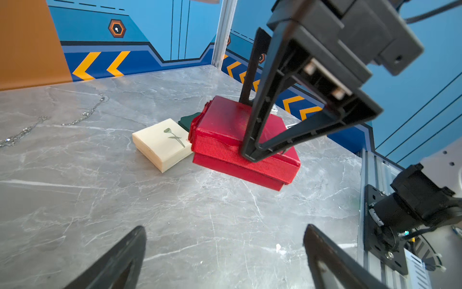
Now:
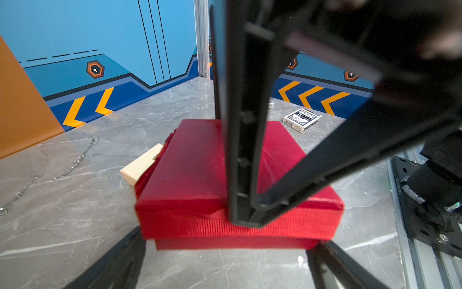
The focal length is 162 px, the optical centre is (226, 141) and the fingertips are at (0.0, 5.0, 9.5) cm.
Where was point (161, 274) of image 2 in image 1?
[160, 232]
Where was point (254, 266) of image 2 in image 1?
[240, 243]
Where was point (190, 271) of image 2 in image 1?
[186, 235]
